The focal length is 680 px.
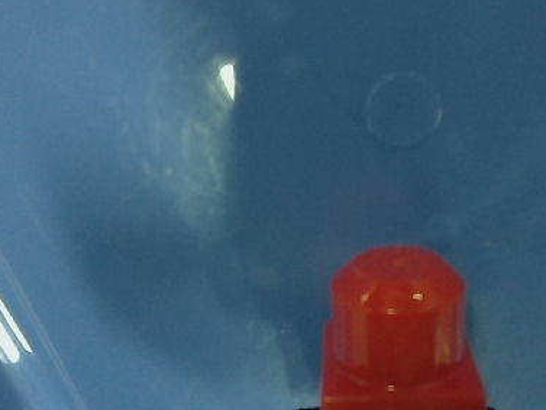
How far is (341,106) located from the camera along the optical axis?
15.3cm

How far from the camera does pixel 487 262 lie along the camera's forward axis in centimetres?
16.8

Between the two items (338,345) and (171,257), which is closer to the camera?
(338,345)

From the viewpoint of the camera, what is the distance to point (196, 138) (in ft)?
0.516

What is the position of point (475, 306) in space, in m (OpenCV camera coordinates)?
(0.053, 0.027, 0.174)

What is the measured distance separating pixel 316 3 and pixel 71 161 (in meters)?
0.066

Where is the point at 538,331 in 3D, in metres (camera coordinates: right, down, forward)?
(0.071, 0.034, 0.176)

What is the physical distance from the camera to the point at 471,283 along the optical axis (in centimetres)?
17.1

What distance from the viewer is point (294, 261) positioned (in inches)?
6.67

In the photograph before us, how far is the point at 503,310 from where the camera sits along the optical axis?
17.4 cm

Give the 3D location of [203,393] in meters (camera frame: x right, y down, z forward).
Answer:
(-0.018, 0.051, 0.186)

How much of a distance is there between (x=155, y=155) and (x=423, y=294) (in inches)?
2.75

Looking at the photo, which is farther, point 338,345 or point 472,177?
point 472,177

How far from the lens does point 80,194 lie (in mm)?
163

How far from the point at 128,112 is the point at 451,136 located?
7.4cm

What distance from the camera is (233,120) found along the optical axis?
6.12 inches

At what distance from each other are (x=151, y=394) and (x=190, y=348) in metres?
0.018

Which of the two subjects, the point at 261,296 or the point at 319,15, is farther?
the point at 261,296

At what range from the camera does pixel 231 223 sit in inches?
6.52

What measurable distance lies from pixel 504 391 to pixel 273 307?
0.071 metres
